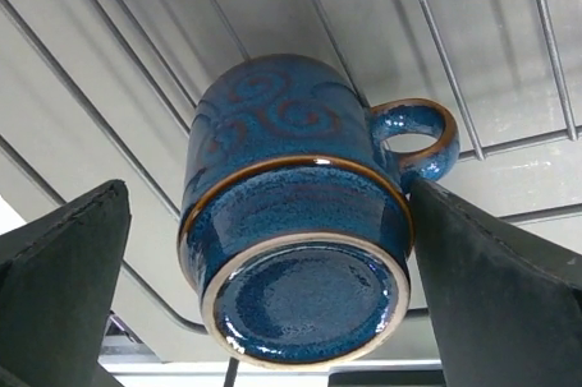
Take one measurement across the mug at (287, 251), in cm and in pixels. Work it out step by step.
Real span ~ 8.9 cm
Opposite edges: (251, 362), (344, 80)
Apparent span = sqrt((344 - 251)**2 + (362 - 80)**2) = 297 px
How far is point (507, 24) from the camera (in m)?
0.168
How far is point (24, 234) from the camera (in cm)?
10.1
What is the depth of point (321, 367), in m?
0.132
